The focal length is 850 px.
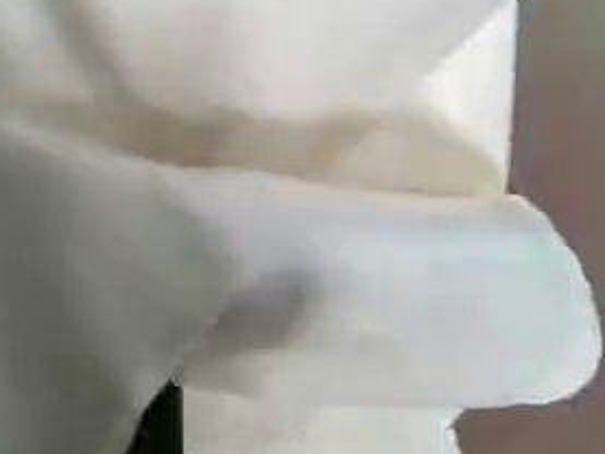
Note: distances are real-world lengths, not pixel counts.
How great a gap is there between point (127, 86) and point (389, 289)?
0.055 metres

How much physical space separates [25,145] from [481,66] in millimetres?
124

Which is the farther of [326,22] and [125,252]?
[326,22]

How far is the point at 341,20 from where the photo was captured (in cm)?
15.9

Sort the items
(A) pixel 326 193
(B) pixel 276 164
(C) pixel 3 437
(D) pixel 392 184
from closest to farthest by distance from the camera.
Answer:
(C) pixel 3 437 < (A) pixel 326 193 < (B) pixel 276 164 < (D) pixel 392 184

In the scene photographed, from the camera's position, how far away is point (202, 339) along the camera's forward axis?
0.136 metres

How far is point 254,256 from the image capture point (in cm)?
13.0

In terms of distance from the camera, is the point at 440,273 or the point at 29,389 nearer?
the point at 29,389

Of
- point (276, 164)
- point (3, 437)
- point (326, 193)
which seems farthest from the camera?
point (276, 164)

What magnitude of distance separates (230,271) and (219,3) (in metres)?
0.045

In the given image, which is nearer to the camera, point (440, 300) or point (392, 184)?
point (440, 300)

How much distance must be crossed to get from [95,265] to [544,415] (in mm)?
379

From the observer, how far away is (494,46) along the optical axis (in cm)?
20.2

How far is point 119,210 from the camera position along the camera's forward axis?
0.383 feet

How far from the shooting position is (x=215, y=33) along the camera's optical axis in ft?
0.459

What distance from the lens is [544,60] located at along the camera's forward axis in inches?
12.74

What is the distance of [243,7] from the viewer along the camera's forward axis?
5.59 inches

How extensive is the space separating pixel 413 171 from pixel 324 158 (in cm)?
3.2

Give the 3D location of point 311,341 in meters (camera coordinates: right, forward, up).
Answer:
(0.001, 0.146, -0.019)

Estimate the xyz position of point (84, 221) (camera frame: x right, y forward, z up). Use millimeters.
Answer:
(-30, 115, 1)

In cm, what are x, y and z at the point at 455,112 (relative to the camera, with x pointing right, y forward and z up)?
(3.4, 20.3, 2.7)

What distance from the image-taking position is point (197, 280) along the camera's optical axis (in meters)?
0.125

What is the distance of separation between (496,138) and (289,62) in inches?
3.22
